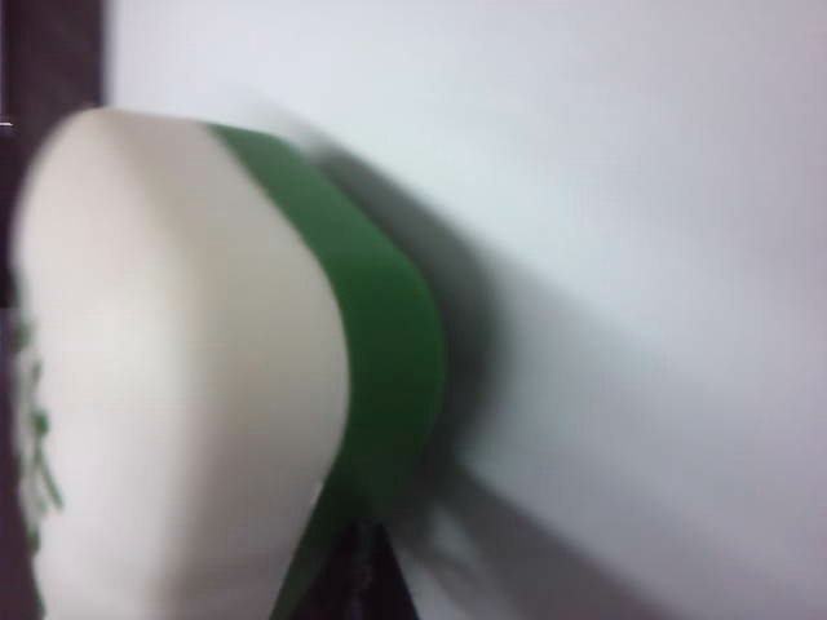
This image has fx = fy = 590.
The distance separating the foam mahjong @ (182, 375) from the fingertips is 0.042 metres.
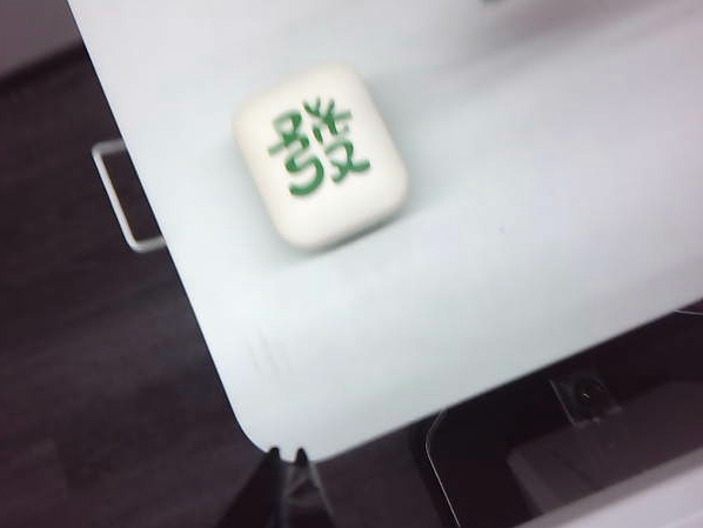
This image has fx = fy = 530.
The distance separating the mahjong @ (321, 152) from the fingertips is 0.229 metres.
